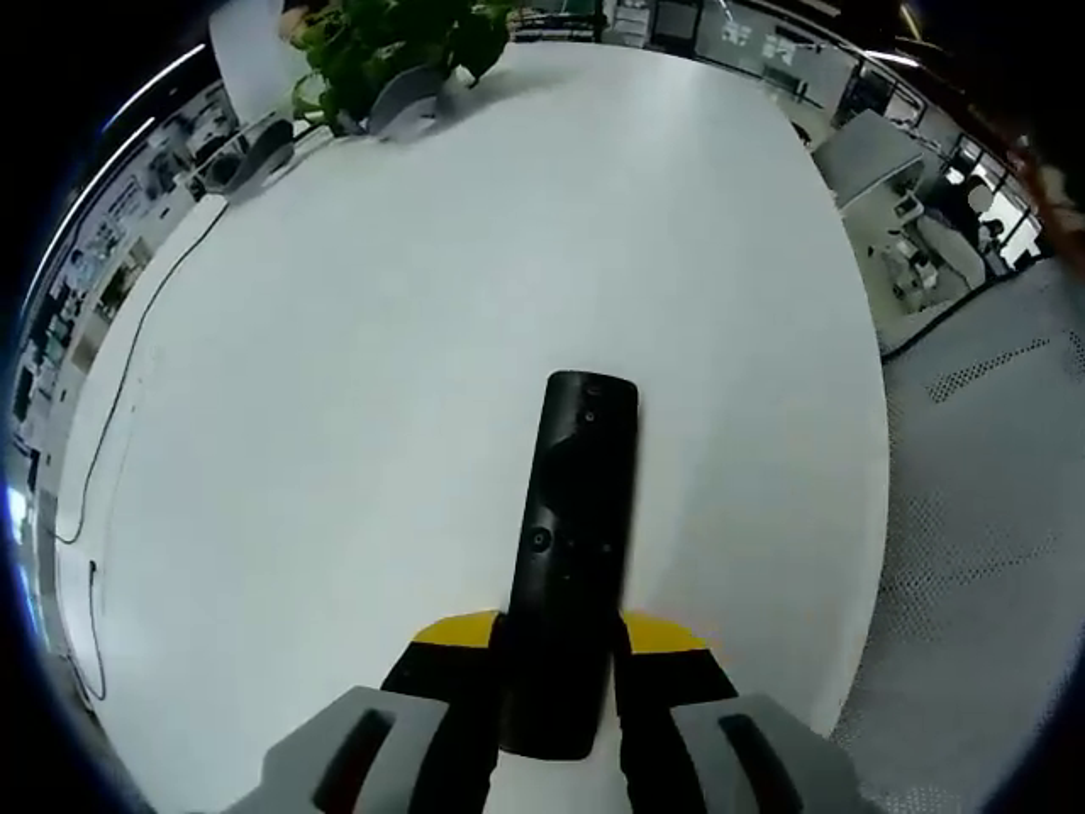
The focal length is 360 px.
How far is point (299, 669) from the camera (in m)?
0.106
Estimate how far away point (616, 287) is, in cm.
17.5
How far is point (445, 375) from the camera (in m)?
0.156
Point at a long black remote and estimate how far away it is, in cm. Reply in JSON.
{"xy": [563, 623], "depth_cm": 10.1}
